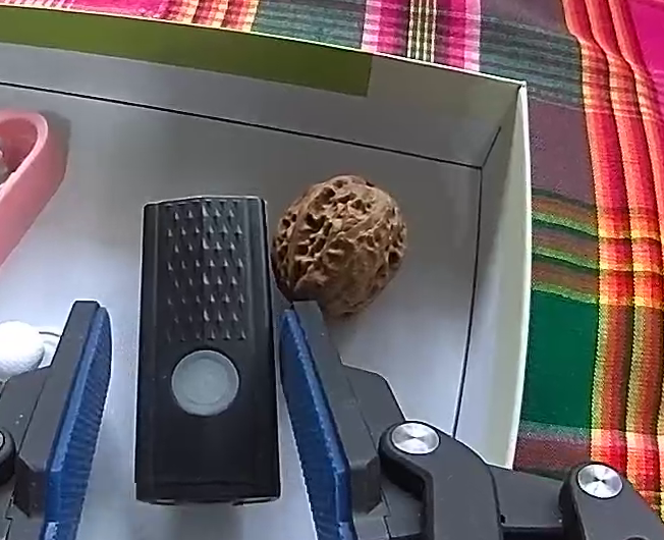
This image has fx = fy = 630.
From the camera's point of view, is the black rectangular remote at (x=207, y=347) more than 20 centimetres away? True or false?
false
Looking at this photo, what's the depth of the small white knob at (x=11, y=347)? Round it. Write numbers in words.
eleven centimetres
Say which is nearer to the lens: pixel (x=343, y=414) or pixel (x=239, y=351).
pixel (x=343, y=414)
